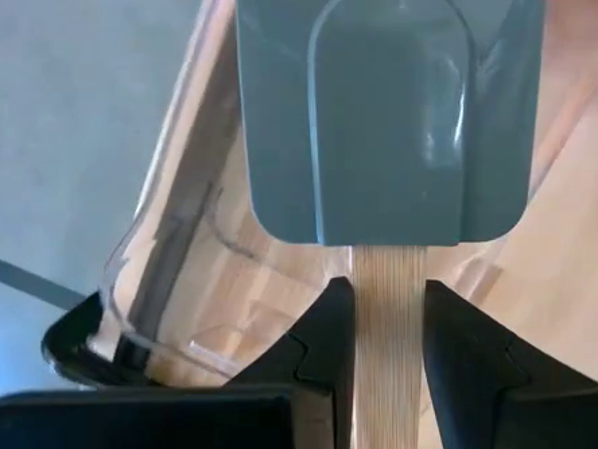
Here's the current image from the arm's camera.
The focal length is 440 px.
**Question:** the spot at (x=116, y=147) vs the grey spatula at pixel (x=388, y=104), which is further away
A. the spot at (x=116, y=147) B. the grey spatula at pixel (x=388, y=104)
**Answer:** A

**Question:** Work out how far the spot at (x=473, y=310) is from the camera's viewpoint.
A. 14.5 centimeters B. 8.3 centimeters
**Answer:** B

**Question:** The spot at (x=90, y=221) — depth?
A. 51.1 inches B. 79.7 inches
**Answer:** A

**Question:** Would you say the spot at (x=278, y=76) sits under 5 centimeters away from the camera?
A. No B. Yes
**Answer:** A

